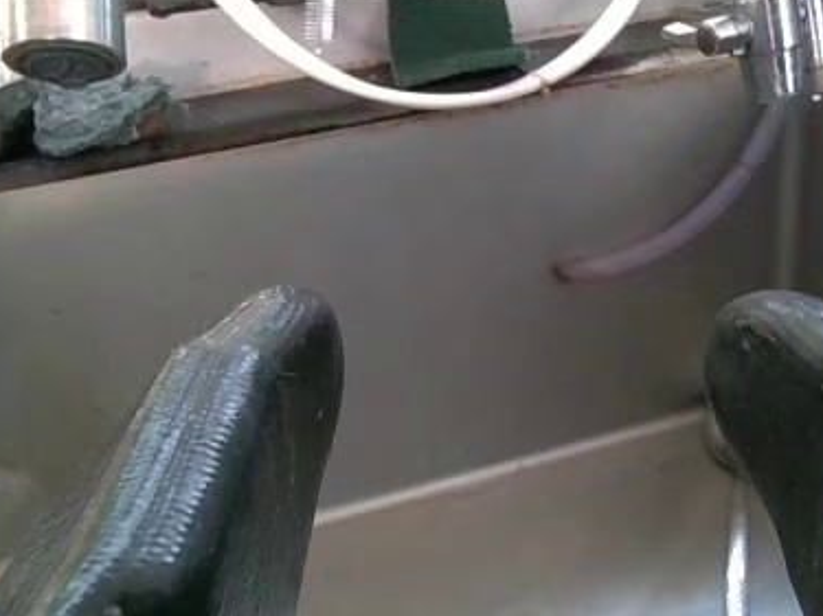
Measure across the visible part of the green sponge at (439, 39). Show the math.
Actual span ≈ 6.2 cm
Endpoints: (389, 39), (514, 39)
Apparent span = 514 − 389 = 125 px
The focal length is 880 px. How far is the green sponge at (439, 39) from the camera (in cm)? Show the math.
Depth = focal length × actual span ÷ apparent span = 880 × 6.2 ÷ 125 = 43.6 cm
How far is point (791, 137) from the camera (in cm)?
45.6
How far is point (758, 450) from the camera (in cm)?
9.4
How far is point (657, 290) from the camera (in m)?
0.477
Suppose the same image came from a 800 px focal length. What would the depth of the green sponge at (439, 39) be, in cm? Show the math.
Depth = focal length × actual span ÷ apparent span = 800 × 6.2 ÷ 125 = 39.7 cm
